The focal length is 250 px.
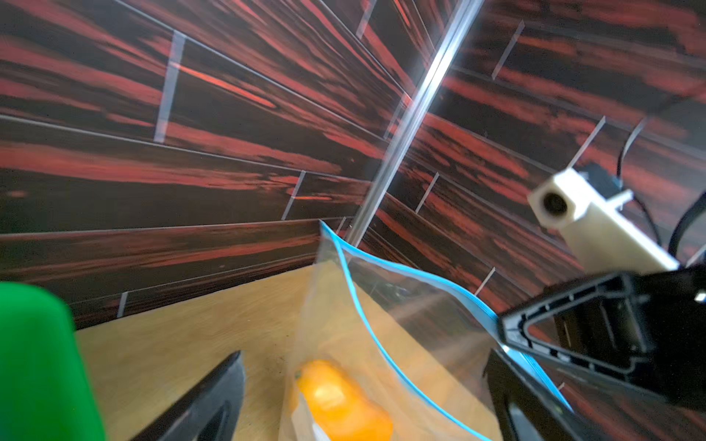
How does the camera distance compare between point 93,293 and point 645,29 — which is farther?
point 645,29

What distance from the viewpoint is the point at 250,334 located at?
430mm

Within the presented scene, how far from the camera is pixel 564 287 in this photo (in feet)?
0.534

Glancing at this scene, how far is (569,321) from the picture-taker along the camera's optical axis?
0.529ft

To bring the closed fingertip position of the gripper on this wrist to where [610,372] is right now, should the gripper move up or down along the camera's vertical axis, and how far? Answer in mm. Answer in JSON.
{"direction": "down", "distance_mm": 29}

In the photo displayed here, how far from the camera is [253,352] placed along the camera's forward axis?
0.406 metres

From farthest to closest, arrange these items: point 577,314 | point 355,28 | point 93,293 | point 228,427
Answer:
point 355,28 → point 93,293 → point 577,314 → point 228,427

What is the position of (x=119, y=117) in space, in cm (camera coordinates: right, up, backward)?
(-23.2, 9.5, -23.6)

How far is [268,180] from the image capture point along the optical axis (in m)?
0.417

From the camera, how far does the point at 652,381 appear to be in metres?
0.132

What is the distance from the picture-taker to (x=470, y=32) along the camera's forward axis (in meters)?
0.577

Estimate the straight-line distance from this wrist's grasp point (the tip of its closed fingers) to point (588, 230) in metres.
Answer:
0.193

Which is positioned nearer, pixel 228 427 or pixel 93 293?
pixel 228 427

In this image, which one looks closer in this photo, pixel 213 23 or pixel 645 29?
pixel 213 23

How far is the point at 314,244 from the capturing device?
64.9cm

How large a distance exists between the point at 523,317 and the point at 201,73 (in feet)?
1.185

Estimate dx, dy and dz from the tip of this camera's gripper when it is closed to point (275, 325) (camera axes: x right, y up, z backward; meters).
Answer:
(-0.164, -0.132, -0.377)

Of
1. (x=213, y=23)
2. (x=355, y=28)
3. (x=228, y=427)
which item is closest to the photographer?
(x=228, y=427)

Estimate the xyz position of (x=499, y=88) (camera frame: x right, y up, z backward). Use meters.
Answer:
(0.305, 0.279, -0.547)

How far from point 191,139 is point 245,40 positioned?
0.409 ft

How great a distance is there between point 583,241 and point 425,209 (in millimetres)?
453

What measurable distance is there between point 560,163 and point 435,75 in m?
0.332

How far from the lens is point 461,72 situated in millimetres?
588

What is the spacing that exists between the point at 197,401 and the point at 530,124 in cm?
64.8

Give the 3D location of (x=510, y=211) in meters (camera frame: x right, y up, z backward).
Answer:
(0.324, 0.025, -0.540)

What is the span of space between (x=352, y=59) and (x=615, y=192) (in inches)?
15.25

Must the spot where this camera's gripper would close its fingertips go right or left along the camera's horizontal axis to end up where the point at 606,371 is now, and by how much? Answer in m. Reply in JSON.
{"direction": "right", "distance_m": 0.140}
